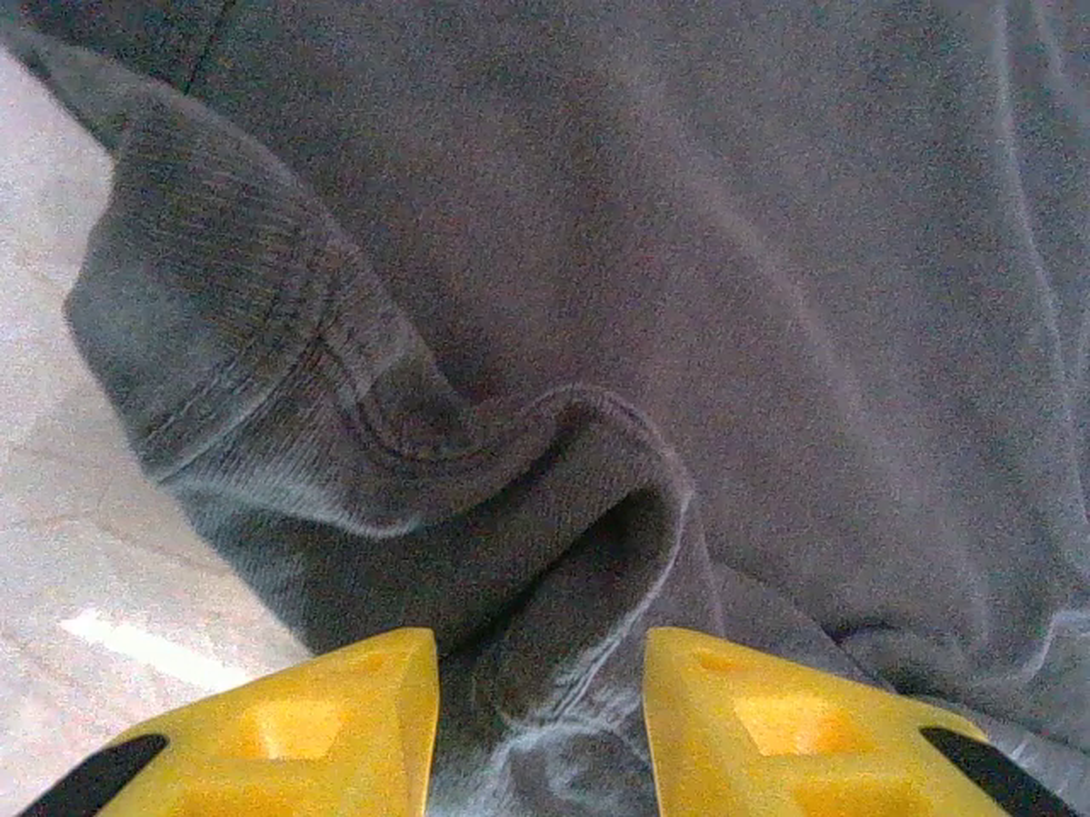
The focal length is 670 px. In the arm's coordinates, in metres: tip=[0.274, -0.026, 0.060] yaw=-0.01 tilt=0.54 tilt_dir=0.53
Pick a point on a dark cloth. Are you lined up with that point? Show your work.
Dark cloth: pixel (562, 562)
Where the gripper would land: (481, 601)
Offset right in the image: about 0.014 m
Offset up in the image: about 0.004 m
Image right, in the arm's axes = (cos(yaw), sin(yaw)) = (cos(-0.01), sin(-0.01)) = (1.000, -0.010)
Image up, in the arm's axes = (-sin(yaw), cos(yaw)) = (0.010, 1.000)
Move = offset right * image right + offset up * image up = 0.014 * (1.000, -0.010) + 0.004 * (0.010, 1.000) = (0.014, 0.004) m
Target = tip + move = (0.274, -0.026) + (0.014, 0.004) = (0.288, -0.022) m
Distance to move = sqrt(0.014^2 + 0.004^2) = 0.015 m
Lined up (within 0.02 m)? 0.015 < 0.02, so yes
